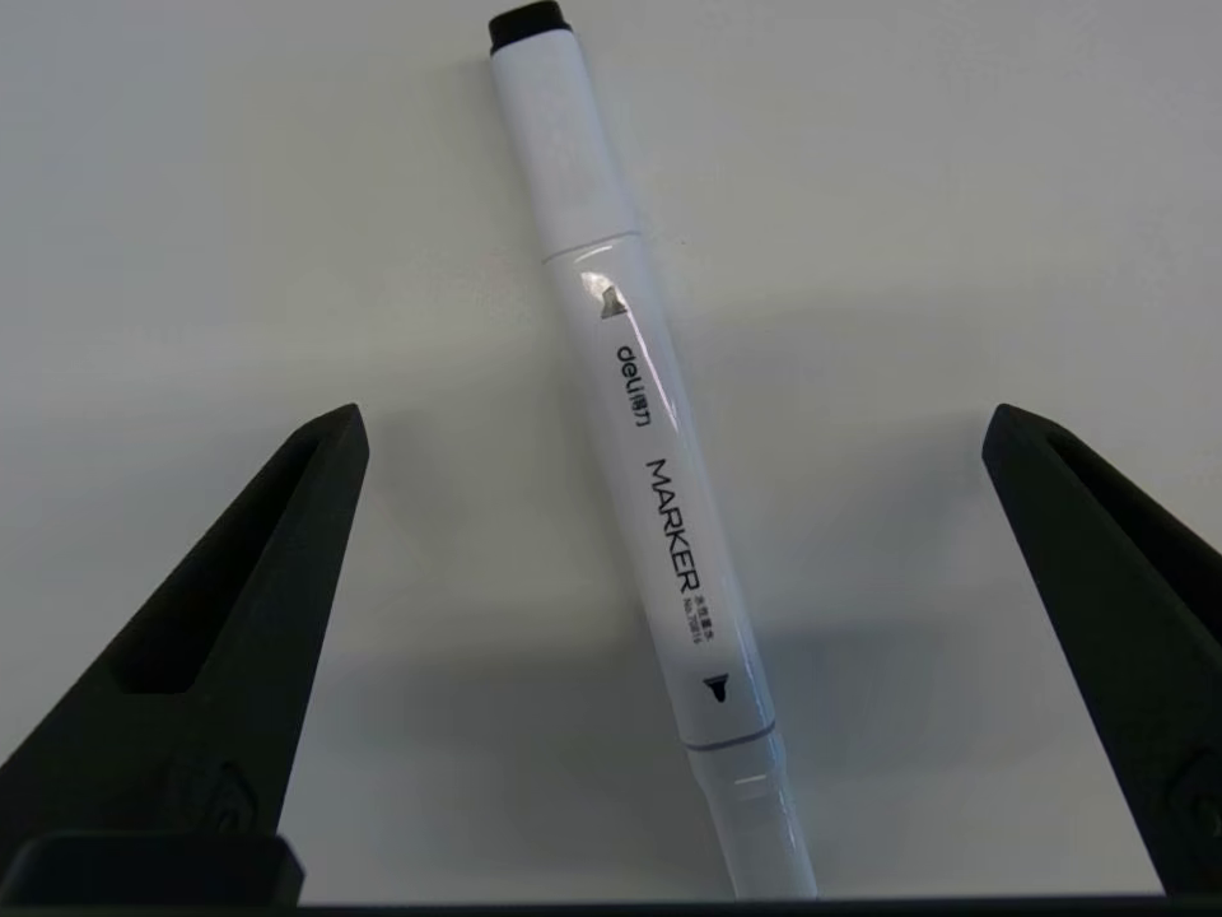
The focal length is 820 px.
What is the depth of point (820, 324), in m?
0.137
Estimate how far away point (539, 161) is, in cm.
12.3
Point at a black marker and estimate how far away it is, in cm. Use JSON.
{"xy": [653, 502], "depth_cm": 12.6}
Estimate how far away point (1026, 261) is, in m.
0.135
